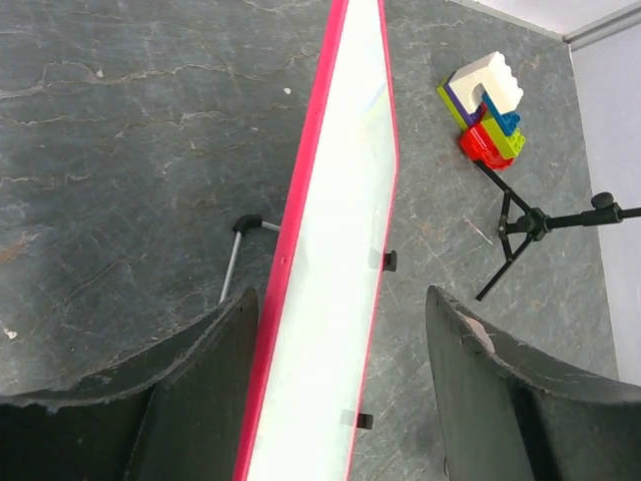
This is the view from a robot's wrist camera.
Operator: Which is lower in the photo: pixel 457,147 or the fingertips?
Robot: The fingertips
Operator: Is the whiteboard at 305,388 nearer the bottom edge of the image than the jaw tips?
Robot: Yep
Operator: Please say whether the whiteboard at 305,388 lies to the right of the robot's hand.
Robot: Nope
